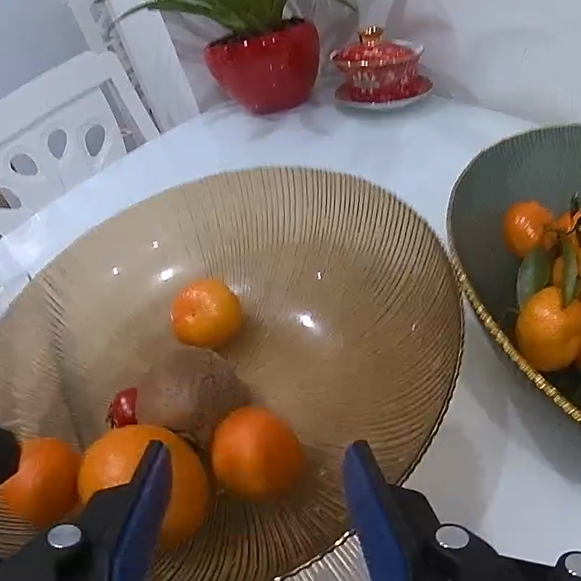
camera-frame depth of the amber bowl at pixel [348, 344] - 10 in
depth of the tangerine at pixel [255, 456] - 7 in
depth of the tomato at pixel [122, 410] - 9 in
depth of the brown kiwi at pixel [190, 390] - 8 in
